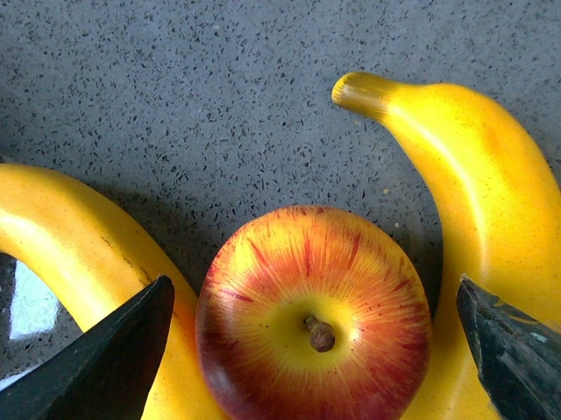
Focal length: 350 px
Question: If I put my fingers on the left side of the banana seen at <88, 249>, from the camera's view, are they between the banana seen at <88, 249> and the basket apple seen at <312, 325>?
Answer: no

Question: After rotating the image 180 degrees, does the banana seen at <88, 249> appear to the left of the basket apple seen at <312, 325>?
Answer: no

